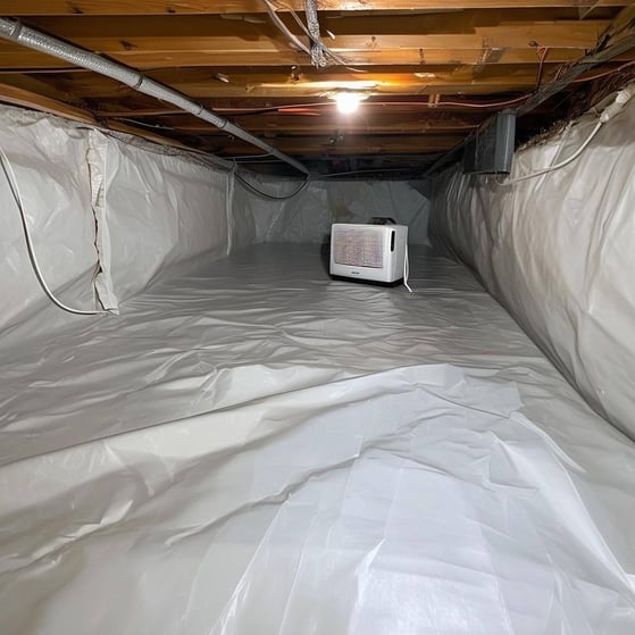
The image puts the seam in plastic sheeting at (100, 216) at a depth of 2.42 m.
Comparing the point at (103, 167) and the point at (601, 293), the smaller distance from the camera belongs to the point at (601, 293).
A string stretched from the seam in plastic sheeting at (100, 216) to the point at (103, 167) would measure 0.25 m.
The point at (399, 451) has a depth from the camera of 1.48 m.
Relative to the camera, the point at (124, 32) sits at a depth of 1.69 m.
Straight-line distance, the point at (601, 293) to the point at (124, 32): 1.92 m.
